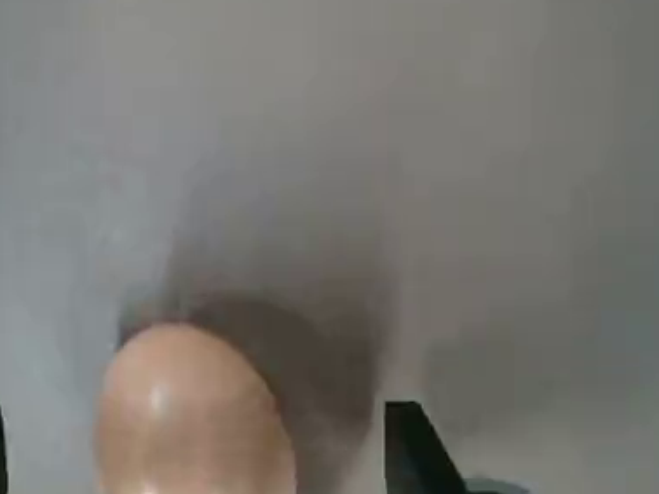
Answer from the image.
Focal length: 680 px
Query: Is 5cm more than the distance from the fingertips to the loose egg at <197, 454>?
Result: Yep.
